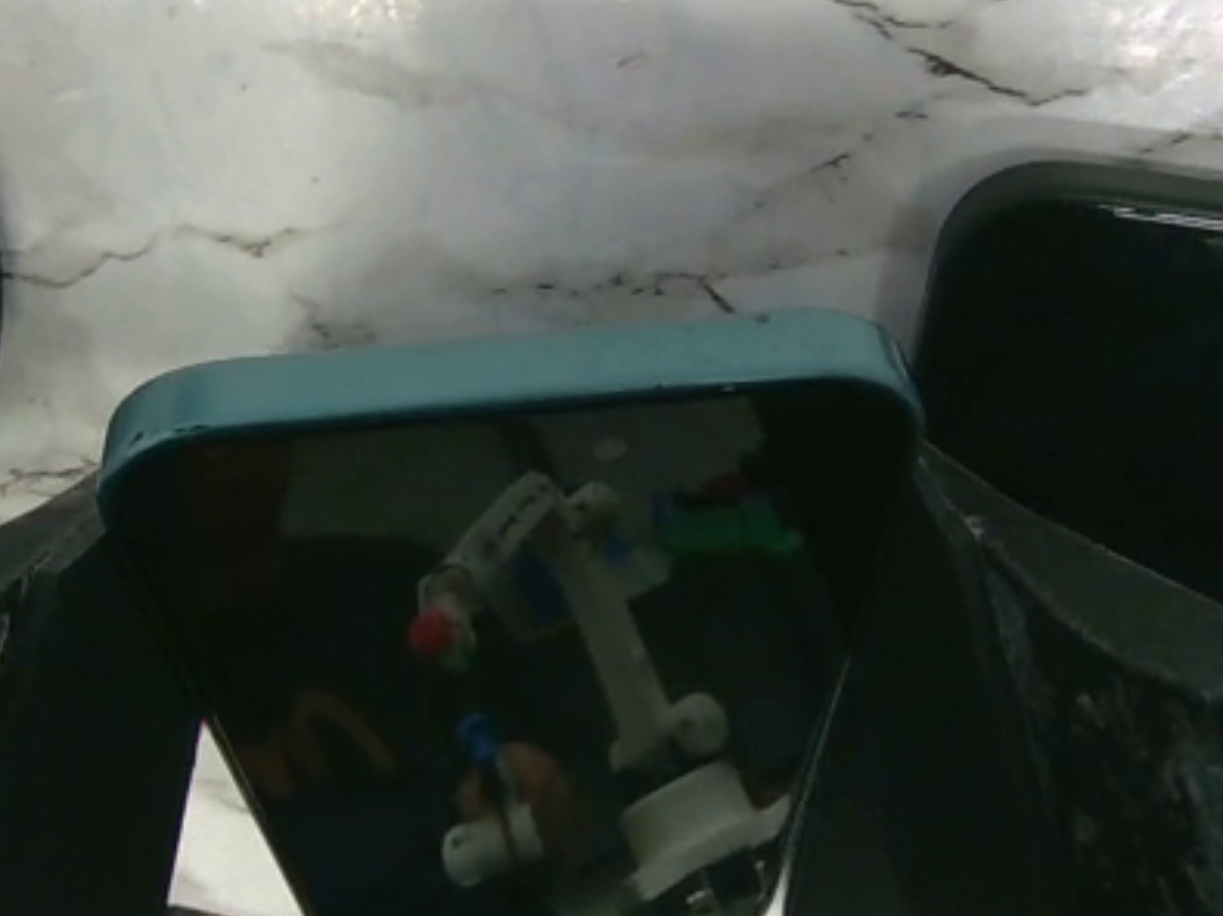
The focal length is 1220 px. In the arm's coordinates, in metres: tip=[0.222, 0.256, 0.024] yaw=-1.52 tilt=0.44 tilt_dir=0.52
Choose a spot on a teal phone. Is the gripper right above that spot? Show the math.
Teal phone: pixel (507, 603)
Spot straight below the gripper: (539, 438)
Offset right in the image ~ 0.003 m
Offset up in the image ~ -0.002 m
Image right, in the arm's axes = (cos(yaw), sin(yaw)) = (cos(-1.52), sin(-1.52)) = (0.051, -0.999)
Image up, in the arm's axes = (-sin(yaw), cos(yaw)) = (0.999, 0.051)
Move = offset right * image right + offset up * image up = 0.003 * (0.051, -0.999) + (-0.002) * (0.999, 0.051) = (-0.002, -0.003) m
New position = tip + move = (0.222, 0.256) + (-0.002, -0.003) = (0.220, 0.253) m
Distance to move = sqrt((-0.002)**2 + (-0.003)**2) = 0.004 m
Lined up (within 0.02 m)? 0.004 < 0.02, so yes
